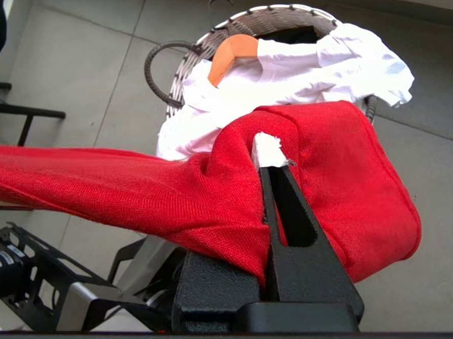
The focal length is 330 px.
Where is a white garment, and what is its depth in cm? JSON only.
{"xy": [343, 68], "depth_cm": 50.7}
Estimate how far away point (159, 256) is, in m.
0.779
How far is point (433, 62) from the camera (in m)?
0.774
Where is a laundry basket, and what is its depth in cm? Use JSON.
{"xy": [263, 20], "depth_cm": 61.7}
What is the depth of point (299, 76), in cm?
56.4
